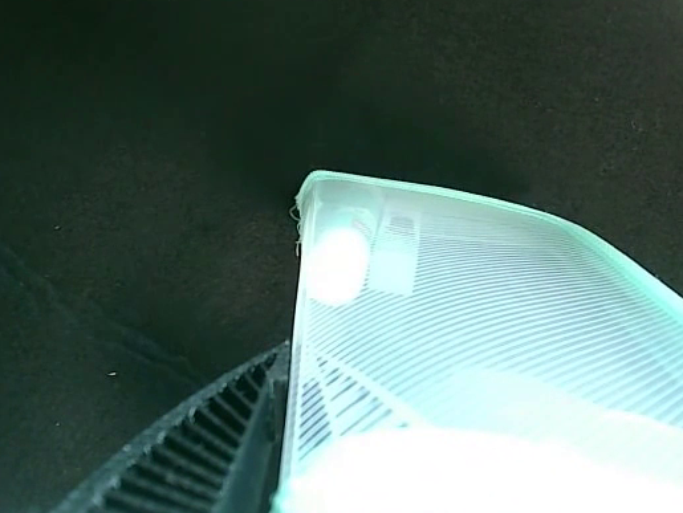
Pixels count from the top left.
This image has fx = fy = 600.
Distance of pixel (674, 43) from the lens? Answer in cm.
Around 26.0 cm

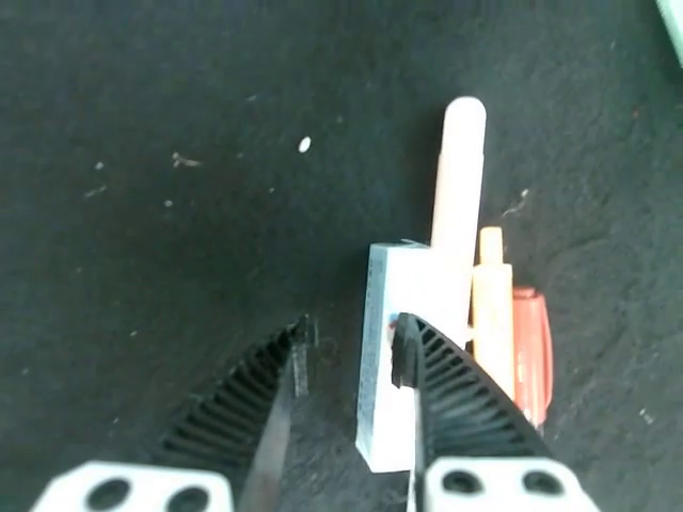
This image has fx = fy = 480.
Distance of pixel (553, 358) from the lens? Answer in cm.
Around 15.8 cm

